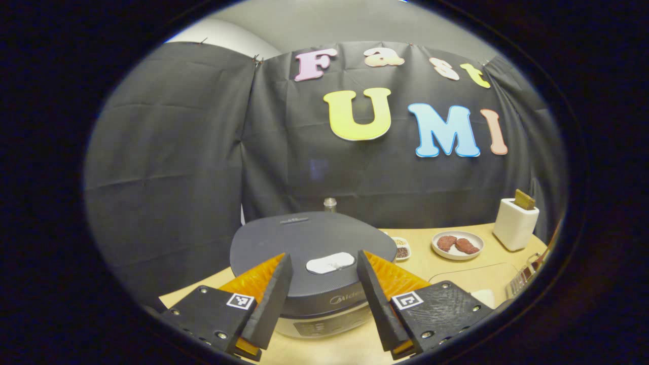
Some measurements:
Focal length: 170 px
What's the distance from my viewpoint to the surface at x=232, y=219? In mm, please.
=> 810
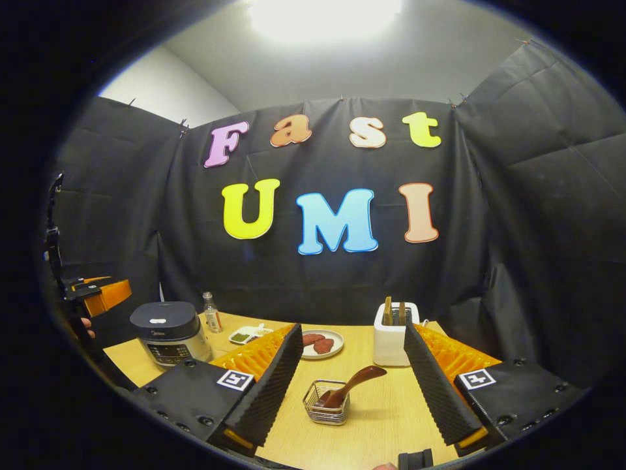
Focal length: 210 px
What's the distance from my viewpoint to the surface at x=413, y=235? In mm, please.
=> 886
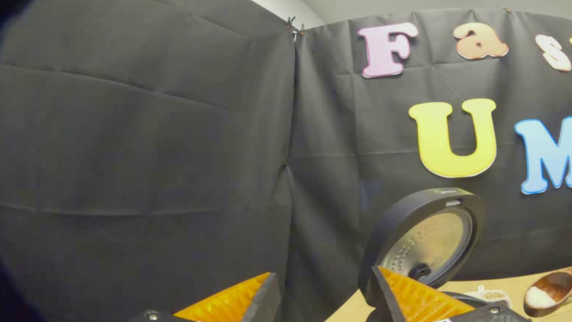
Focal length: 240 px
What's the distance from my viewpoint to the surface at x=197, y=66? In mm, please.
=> 747
